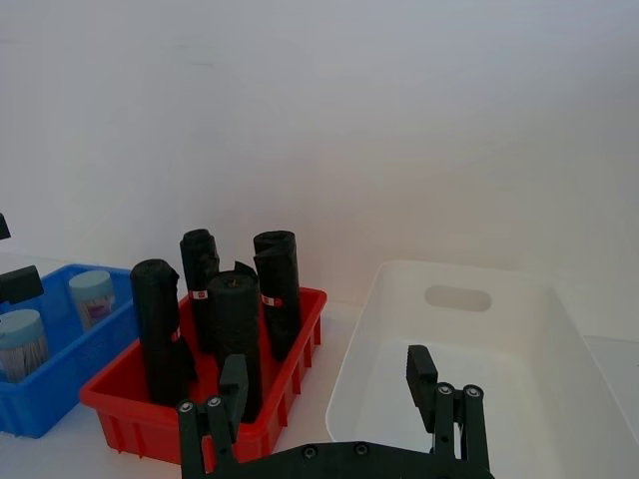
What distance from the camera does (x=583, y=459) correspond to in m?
0.30

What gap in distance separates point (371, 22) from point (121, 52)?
36.6 cm

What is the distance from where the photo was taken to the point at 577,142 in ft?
1.46

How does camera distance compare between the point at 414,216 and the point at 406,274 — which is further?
the point at 414,216

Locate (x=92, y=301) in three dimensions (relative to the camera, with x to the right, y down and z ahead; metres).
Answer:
(-0.296, 0.081, 0.512)

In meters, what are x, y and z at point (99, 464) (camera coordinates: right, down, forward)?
(-0.203, 0.208, 0.361)

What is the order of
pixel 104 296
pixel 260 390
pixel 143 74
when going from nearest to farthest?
pixel 260 390 < pixel 104 296 < pixel 143 74

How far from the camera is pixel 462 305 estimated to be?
0.48 meters

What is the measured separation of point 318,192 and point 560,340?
0.34 metres

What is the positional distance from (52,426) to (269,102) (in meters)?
0.45

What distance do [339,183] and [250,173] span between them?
13.6 centimetres

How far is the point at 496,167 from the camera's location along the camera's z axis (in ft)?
1.57

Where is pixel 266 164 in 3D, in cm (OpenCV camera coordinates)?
(-7.5, -11.0, 56.8)

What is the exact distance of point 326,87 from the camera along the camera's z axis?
50.5 centimetres

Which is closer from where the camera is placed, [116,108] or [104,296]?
[104,296]

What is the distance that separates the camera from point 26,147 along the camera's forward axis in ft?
2.23

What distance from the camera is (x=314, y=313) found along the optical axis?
1.545ft

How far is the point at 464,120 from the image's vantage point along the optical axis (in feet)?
1.54

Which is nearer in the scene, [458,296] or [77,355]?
[77,355]

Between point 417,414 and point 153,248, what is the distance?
511 millimetres

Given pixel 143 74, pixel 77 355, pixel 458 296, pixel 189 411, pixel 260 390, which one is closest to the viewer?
pixel 189 411

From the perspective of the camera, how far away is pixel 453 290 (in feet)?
1.57

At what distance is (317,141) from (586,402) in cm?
40.8
